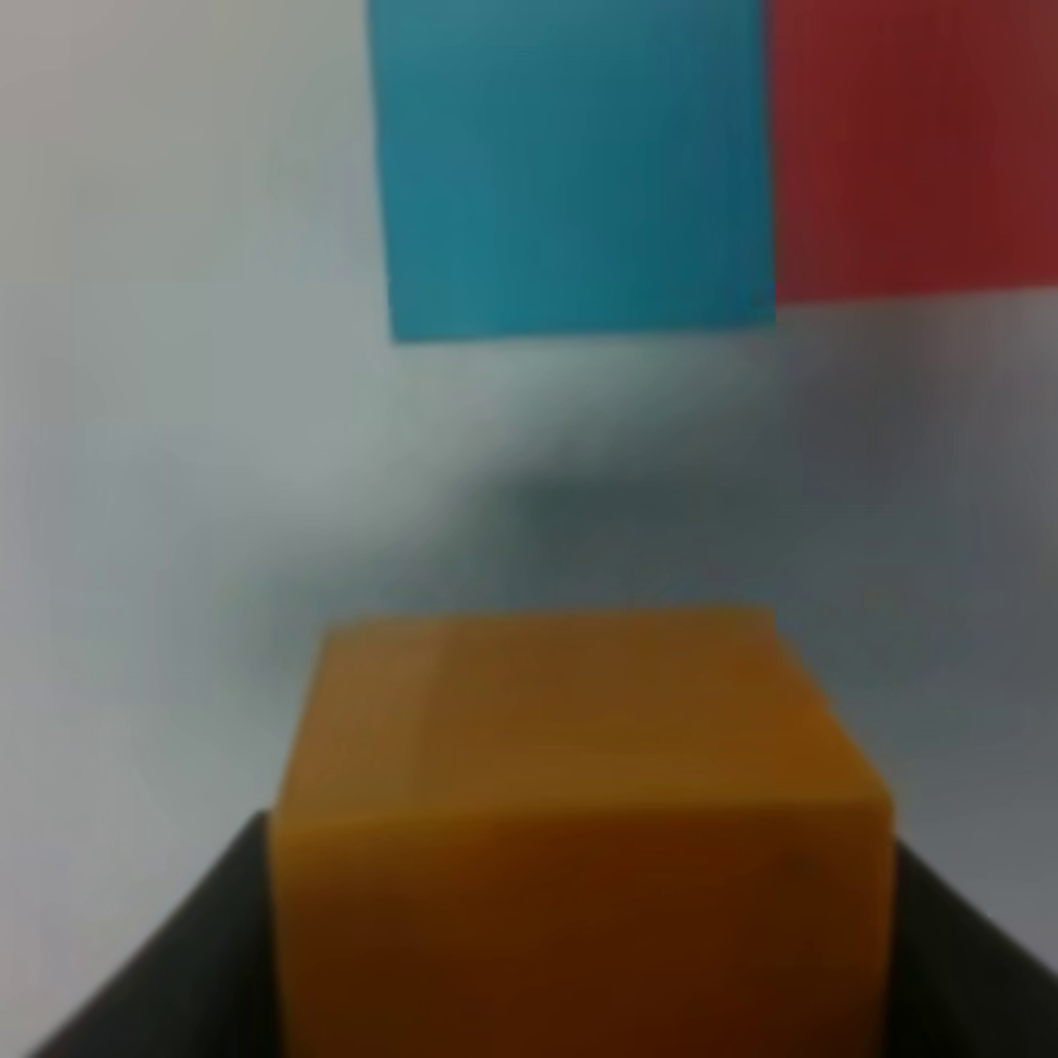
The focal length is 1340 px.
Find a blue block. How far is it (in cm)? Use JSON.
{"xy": [571, 155], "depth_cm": 17.6}
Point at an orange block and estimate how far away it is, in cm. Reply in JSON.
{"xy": [583, 838], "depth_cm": 10.4}
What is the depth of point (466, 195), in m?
0.179
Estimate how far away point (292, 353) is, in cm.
18.7
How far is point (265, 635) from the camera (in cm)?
19.3
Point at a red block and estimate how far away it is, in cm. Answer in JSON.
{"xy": [979, 144], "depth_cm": 17.1}
